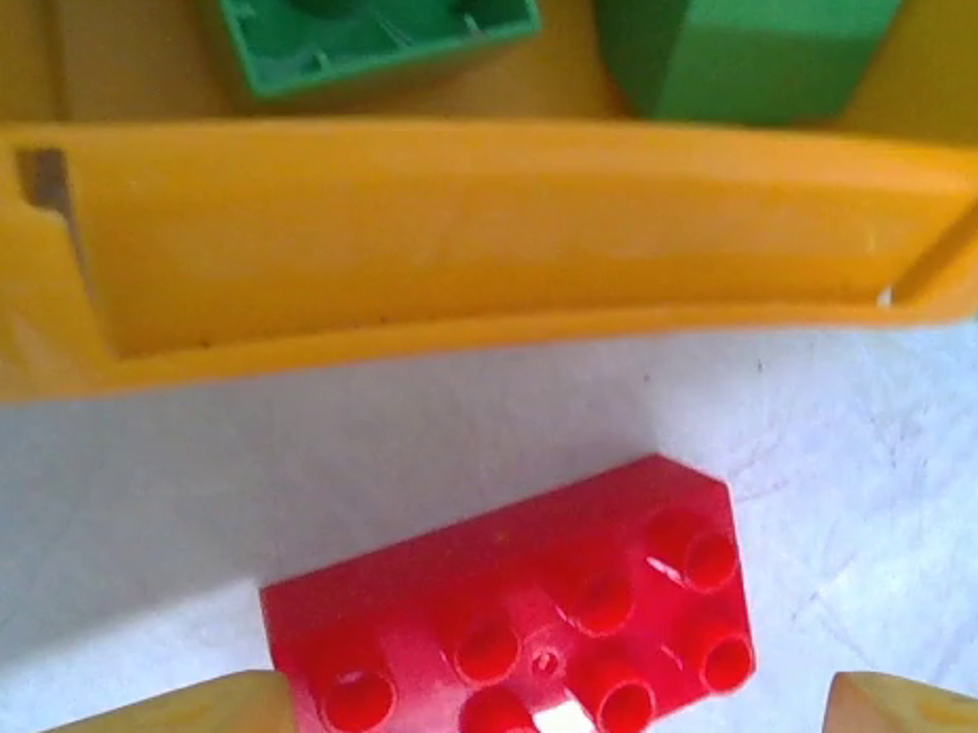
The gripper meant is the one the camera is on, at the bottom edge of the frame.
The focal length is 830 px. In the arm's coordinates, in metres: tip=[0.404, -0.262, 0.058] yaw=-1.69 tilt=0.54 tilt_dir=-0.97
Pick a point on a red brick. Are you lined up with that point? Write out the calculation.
Red brick: pixel (522, 668)
Spot straight below the gripper: (517, 671)
Gap right in the picture ≈ 0.002 m
Gap up in the picture ≈ -0.001 m
Picture right, in the arm's axes = (cos(yaw), sin(yaw)) = (cos(-1.69), sin(-1.69)) = (-0.119, -0.993)
Picture up, in the arm's axes = (-sin(yaw), cos(yaw)) = (0.993, -0.119)
Move = gap right · picture right + gap up · picture up = 0.002 · (-0.119, -0.993) + (-0.001) · (0.993, -0.119) = (-0.001, -0.002) m
Target = tip + move = (0.404, -0.262) + (-0.001, -0.002) = (0.403, -0.264) m
Length of the move = √((-0.001)² + (-0.002)²) = 0.002 m
Lined up (within 0.02 m)? 0.002 < 0.02, so yes
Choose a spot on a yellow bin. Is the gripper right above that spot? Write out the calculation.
Yellow bin: pixel (522, 256)
Spot straight below the gripper: (517, 671)
Gap right in the picture ≈ -0.007 m
Gap up in the picture ≈ 0.051 m
Picture right, in the arm's axes = (cos(yaw), sin(yaw)) = (cos(-1.69), sin(-1.69)) = (-0.119, -0.993)
Picture up, in the arm's axes = (-sin(yaw), cos(yaw)) = (0.993, -0.119)
Move = gap right · picture right + gap up · picture up = -0.007 · (-0.119, -0.993) + 0.051 · (0.993, -0.119) = (0.051, 0.001) m
Target = tip + move = (0.404, -0.262) + (0.051, 0.001) = (0.455, -0.261) m
Length of the move = √(0.051² + 0.001²) = 0.051 m
Lined up (within 0.02 m)? 0.051 ≥ 0.02, so no
